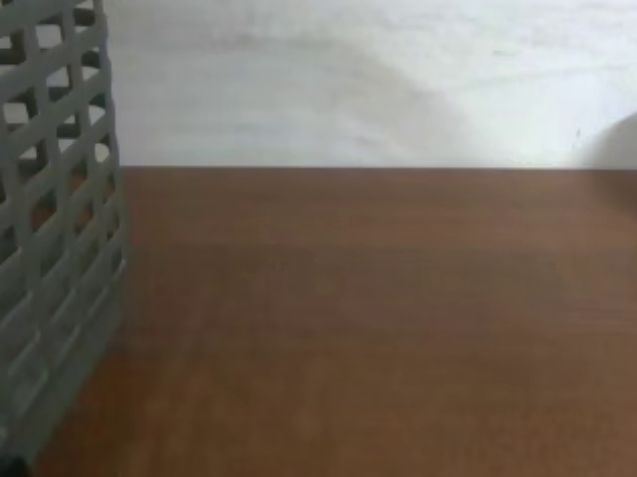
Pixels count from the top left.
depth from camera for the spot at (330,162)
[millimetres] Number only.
642

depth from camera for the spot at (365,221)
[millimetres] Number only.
537

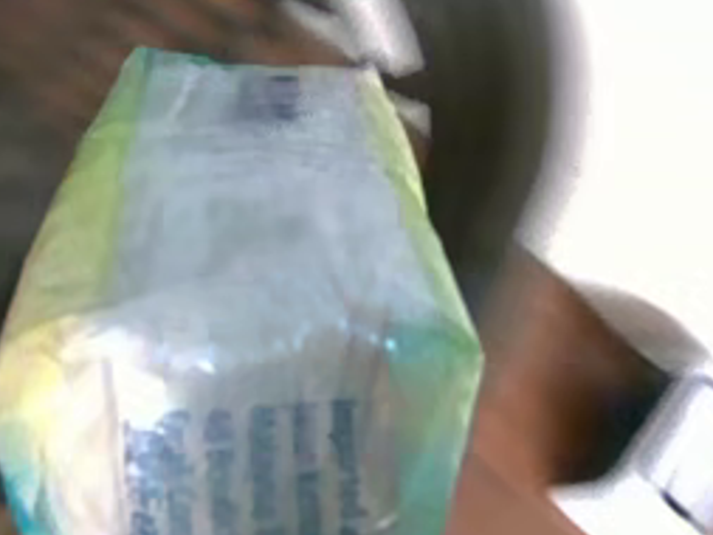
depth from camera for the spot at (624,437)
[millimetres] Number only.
644

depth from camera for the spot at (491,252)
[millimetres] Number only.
231

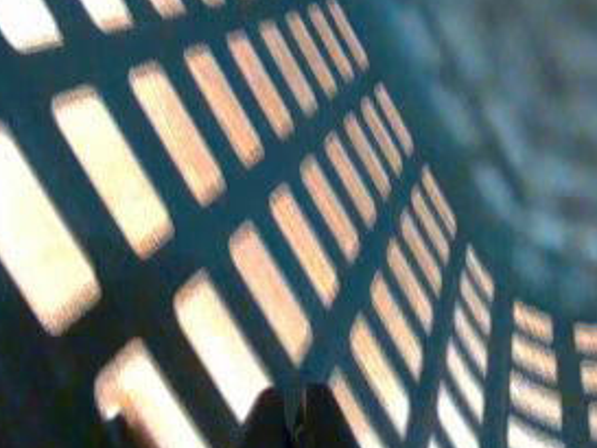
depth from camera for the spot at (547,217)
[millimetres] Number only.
293

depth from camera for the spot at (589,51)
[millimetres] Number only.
272

